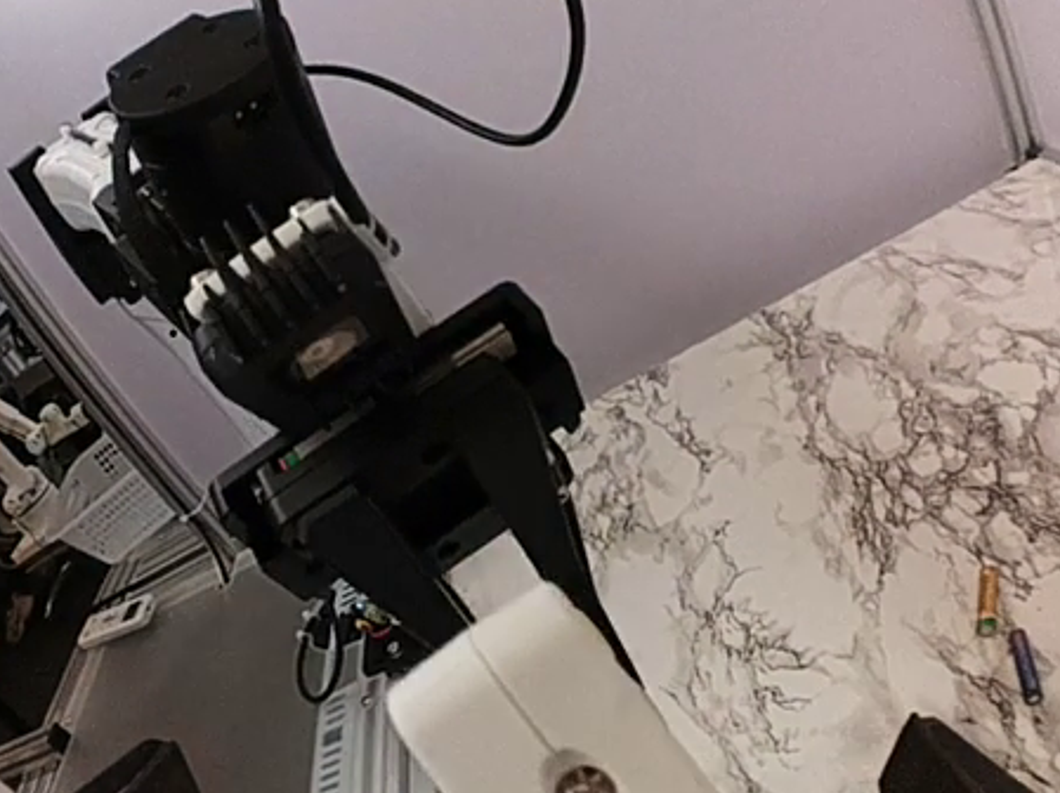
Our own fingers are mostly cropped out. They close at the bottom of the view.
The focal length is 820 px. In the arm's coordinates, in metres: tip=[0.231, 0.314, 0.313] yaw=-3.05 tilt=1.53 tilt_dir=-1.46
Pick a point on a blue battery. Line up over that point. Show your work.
Blue battery: at (1021, 645)
Going straight down, the gripper lands: below the picture
Gap right in the picture ≈ 0.135 m
Gap up in the picture ≈ 0.184 m
Picture right, in the arm's axes = (cos(yaw), sin(yaw)) = (cos(-3.05), sin(-3.05)) = (-0.996, -0.091)
Picture up, in the arm's axes = (-sin(yaw), cos(yaw)) = (0.091, -0.996)
Move = gap right × picture right + gap up × picture up = 0.135 × (-0.996, -0.091) + 0.184 × (0.091, -0.996) = (-0.118, -0.196) m
Goal = tip + move = (0.231, 0.314) + (-0.118, -0.196) = (0.113, 0.118) m
Length of the move = √((-0.118)² + (-0.196)²) = 0.229 m
Lined up before the move (within 0.02 m)? 0.229 ≥ 0.02, so no
